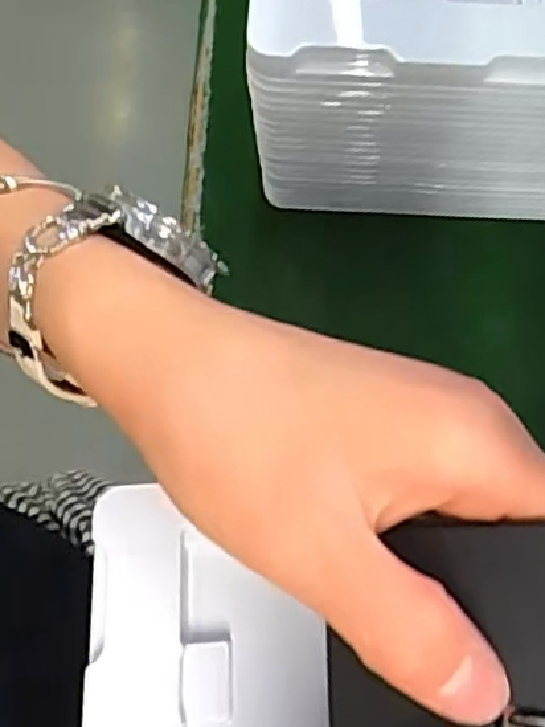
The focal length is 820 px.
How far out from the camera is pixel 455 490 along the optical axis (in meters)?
0.176

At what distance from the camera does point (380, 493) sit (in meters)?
0.180

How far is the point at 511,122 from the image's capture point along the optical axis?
307mm

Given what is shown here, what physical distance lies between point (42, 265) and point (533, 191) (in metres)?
0.226

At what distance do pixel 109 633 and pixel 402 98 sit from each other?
0.209 meters

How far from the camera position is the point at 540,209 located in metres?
0.375

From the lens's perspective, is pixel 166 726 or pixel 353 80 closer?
pixel 166 726

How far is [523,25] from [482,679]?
22.2cm

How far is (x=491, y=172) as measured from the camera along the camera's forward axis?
342mm

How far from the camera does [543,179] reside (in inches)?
13.52

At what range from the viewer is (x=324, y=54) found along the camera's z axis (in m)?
0.285

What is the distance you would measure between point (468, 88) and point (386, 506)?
0.176m

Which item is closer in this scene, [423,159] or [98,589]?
[98,589]

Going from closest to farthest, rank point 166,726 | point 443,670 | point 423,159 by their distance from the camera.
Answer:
point 443,670, point 166,726, point 423,159

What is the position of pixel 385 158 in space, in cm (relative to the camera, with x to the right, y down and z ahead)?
(4.8, -8.7, 34.1)

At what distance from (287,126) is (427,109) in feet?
0.188

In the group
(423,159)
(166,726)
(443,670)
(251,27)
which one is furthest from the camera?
(423,159)

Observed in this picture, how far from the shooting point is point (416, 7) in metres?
0.291

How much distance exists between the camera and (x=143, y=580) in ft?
0.873

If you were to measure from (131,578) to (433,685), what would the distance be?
12.3cm

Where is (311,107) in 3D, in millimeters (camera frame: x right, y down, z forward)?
(15, -99, 310)

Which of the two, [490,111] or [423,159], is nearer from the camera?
[490,111]

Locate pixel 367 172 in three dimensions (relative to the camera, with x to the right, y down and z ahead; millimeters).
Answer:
(42, -84, 354)
